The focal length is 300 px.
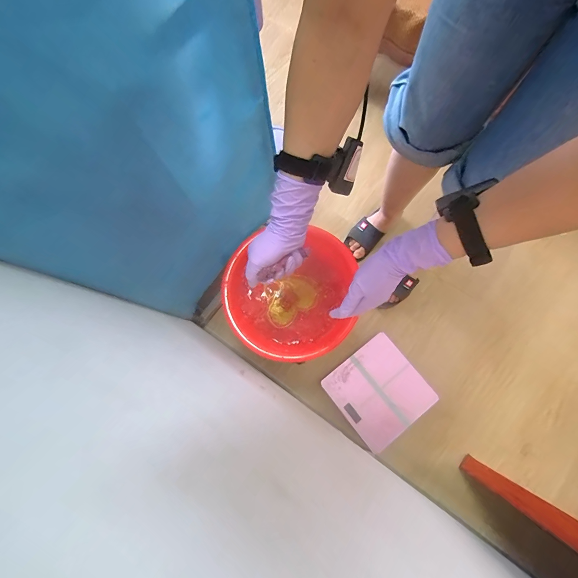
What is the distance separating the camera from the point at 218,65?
394 millimetres

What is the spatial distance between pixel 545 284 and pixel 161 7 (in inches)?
48.61

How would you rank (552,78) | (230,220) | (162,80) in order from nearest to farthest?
(162,80) → (552,78) → (230,220)

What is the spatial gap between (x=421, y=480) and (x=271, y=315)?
66.4 centimetres

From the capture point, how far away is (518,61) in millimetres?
420

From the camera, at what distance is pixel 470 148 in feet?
1.84

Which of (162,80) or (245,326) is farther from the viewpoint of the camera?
(245,326)

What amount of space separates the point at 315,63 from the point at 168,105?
19.8 centimetres

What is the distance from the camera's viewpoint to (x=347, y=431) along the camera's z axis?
0.89m

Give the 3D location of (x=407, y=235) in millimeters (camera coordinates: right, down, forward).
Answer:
(144, -65, 362)

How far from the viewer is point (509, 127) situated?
1.522 feet

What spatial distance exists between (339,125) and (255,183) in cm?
36.6

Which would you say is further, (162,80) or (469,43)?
(469,43)

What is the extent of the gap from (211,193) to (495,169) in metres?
0.50

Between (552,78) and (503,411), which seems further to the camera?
(503,411)

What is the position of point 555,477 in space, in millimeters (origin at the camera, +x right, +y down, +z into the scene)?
(790, 559, 885)

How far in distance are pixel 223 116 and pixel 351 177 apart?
230 millimetres

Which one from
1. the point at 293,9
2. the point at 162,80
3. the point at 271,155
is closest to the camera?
the point at 162,80

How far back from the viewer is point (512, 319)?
3.247ft

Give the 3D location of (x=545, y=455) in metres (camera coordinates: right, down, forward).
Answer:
(0.773, 0.502, 0.897)

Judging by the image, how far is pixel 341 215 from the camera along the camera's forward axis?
1069 mm

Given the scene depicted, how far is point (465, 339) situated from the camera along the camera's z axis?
0.95 metres

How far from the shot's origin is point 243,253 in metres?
0.70
